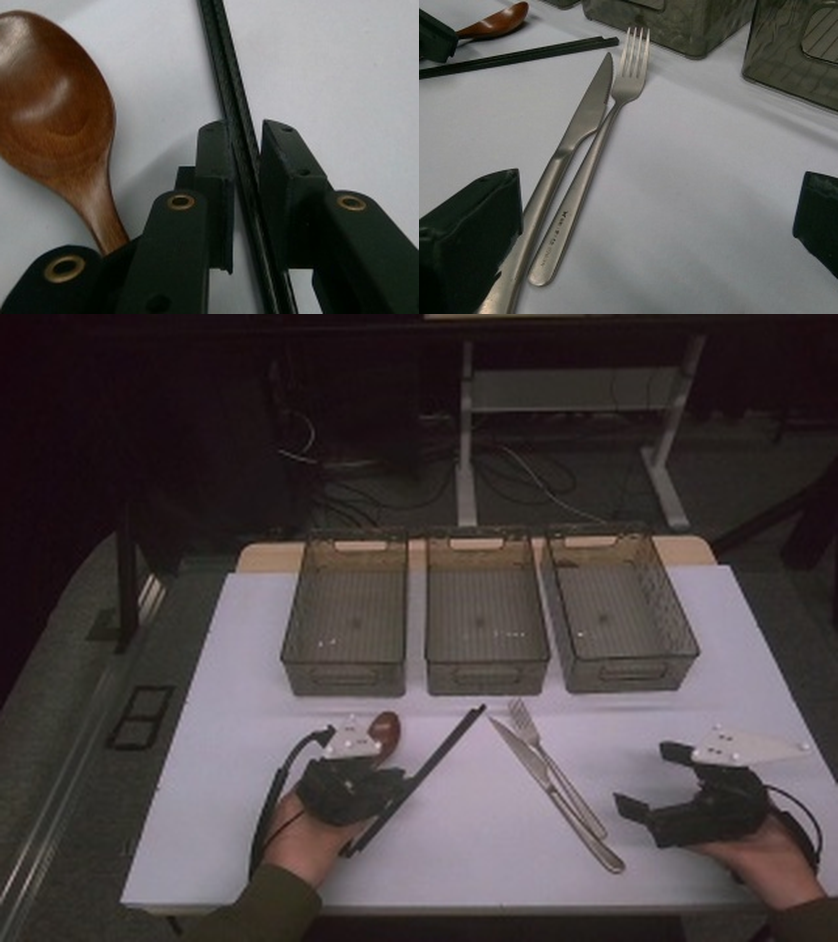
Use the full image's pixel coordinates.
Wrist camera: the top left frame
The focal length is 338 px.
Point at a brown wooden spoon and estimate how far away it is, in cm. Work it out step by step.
Pixel: (42, 110)
Edge pixels: (18, 169), (105, 82)
Size in the image = √((105 - 18)² + (169 - 82)²) = 123 px
Real size ≈ 4.0 cm
Distance = focal length · real size / size in the image = 338 · 4.0 / 123 = 11.0 cm
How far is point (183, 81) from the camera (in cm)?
14.3
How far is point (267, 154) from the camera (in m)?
0.09
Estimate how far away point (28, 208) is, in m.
0.11
